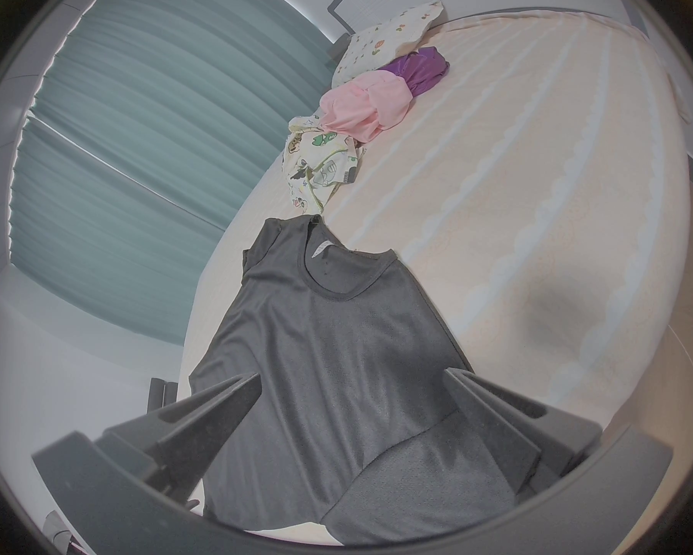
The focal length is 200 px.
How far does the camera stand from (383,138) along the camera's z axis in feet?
0.981

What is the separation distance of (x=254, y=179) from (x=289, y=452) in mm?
1702

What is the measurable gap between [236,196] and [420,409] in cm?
176.5

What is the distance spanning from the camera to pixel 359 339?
0.170m

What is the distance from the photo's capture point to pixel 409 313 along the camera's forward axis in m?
0.150

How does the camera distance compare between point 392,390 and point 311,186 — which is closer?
point 392,390

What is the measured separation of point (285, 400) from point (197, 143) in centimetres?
171.3

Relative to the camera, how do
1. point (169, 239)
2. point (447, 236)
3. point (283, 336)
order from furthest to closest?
point (169, 239) > point (283, 336) > point (447, 236)

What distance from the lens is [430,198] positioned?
18.6cm

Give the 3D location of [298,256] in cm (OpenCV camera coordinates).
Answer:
(-7.3, -3.2, 29.9)

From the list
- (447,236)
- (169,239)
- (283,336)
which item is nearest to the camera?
(447,236)

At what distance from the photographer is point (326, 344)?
0.194m

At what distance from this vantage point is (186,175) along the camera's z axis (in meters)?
1.138

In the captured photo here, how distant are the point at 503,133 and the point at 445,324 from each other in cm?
21.1

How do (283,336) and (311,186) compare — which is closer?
(283,336)

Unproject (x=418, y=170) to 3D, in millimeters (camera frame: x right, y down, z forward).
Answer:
(86, -126, 212)

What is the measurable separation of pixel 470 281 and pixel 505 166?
0.118 meters

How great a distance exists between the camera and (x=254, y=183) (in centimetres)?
141.9

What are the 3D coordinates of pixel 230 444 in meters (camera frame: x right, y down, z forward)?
(-0.188, 0.270, 0.234)

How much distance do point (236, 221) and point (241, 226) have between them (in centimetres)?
27.1

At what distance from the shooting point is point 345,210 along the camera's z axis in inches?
10.94

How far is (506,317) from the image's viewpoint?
4.17 inches
